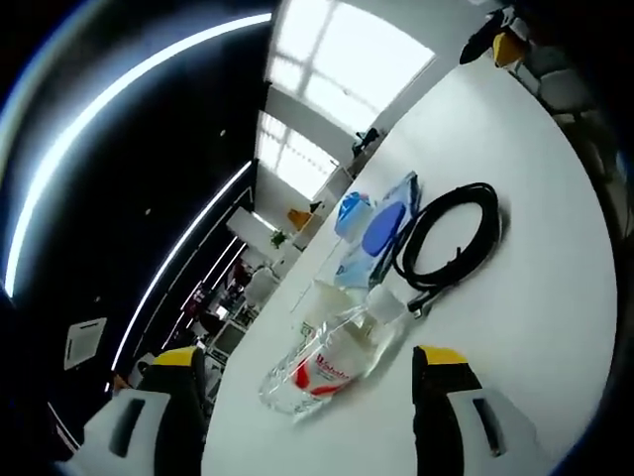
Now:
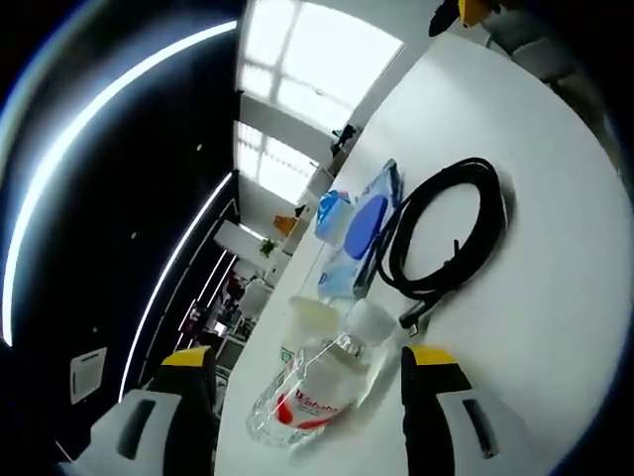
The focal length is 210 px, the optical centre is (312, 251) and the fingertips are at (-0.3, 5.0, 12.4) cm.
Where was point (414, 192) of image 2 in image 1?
[430, 205]
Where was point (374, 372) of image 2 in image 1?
[381, 349]
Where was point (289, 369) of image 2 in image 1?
[311, 338]
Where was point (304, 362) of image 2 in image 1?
[327, 331]
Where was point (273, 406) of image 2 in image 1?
[292, 369]
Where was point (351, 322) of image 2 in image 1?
[369, 301]
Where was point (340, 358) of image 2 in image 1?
[353, 335]
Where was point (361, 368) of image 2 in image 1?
[370, 345]
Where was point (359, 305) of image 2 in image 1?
[376, 288]
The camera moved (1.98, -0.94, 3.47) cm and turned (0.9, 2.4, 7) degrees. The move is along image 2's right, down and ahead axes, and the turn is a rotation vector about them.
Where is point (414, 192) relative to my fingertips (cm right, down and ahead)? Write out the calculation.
Match in image 1: (430, 205)
Lens distortion: too large to triangulate
Estimated depth ≈ 20.5 cm
Right of the camera ≈ 11.3 cm
Down from the camera ≈ -6.5 cm
From the fingertips = (right, down, depth) - fingertips = (11.3, -6.5, 20.5) - (-0.3, 5.0, 12.4) = (11.6, -11.5, 8.1) cm
Between the fingers? no
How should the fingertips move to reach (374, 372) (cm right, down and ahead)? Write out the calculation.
Match in image 1: (381, 349)
Lens distortion: too large to triangulate
Estimated depth ≈ 13.9 cm
Right of the camera ≈ 4.9 cm
Down from the camera ≈ 9.4 cm
From the fingertips = (right, down, depth) - fingertips = (4.9, 9.4, 13.9) - (-0.3, 5.0, 12.4) = (5.2, 4.4, 1.5) cm
Between the fingers? no
